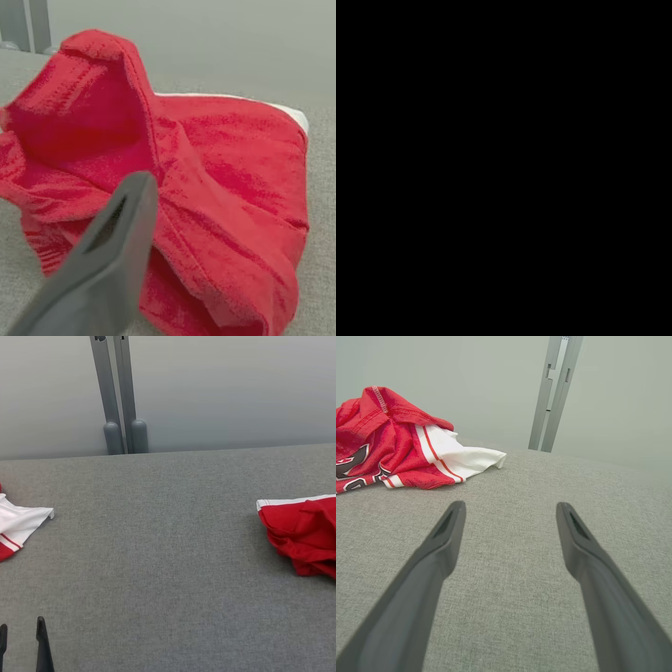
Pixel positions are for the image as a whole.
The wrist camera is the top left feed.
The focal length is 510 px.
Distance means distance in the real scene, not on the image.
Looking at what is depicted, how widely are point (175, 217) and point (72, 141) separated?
0.071 metres

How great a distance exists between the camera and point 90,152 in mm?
248

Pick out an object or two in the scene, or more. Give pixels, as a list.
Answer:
- garment (166, 209)

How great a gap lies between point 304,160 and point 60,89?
0.444 feet

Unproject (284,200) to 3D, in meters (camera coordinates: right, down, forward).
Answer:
(0.059, 0.016, 0.250)

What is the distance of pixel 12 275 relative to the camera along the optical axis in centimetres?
26.5

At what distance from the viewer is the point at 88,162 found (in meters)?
0.248

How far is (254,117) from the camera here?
0.904 feet

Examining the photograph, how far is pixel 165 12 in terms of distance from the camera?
0.739 metres

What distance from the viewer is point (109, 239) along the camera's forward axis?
0.295 feet

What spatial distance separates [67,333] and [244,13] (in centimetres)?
69.7

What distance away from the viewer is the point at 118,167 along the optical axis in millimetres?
243

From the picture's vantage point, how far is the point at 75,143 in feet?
0.806

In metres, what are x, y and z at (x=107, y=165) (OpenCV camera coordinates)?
(-0.028, -0.001, 0.245)
